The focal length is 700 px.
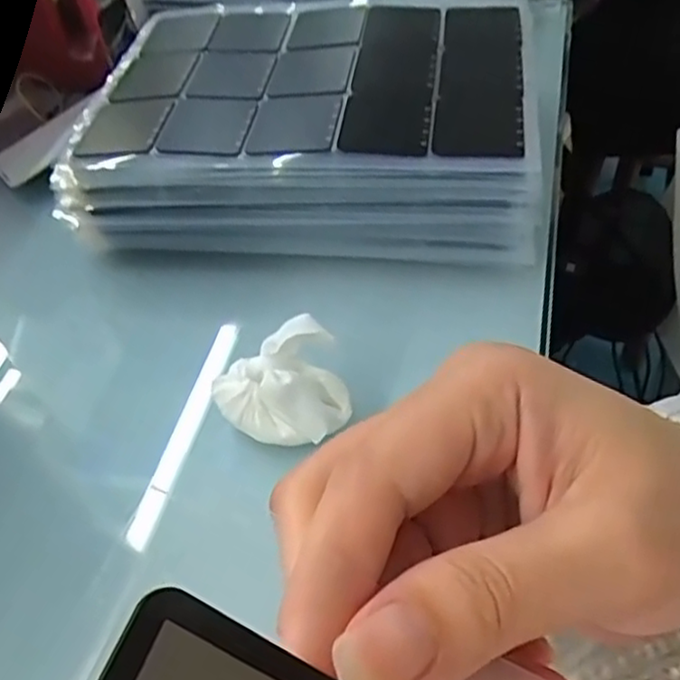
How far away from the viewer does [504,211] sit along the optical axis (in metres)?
0.376

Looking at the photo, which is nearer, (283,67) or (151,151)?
(151,151)

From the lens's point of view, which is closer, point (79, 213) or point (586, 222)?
point (79, 213)

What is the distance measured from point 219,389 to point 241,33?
0.931ft

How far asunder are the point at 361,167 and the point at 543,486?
266mm

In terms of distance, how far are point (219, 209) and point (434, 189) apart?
125 mm

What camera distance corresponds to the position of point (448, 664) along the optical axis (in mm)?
118

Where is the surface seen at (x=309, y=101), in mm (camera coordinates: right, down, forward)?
(-18, -145, 430)

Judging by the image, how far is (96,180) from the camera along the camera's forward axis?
1.359 ft

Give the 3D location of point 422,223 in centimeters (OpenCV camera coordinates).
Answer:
(4.6, -6.4, 38.9)

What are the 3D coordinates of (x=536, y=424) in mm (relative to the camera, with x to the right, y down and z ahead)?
(41, 18, 146)

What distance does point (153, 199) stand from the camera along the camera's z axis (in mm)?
413

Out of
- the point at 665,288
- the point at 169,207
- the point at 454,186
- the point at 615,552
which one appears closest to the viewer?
the point at 615,552

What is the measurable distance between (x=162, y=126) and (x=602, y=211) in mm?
564

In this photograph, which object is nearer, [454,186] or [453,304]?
[454,186]

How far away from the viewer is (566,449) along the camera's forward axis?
147 millimetres

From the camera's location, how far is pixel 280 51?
0.475m

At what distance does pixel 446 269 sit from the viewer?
1.336ft

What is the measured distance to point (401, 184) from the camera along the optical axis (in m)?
0.379

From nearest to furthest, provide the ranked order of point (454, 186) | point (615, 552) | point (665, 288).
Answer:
point (615, 552) → point (454, 186) → point (665, 288)

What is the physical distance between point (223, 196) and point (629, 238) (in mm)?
573

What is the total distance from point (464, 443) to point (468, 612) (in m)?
0.034

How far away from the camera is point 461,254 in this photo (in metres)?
0.397
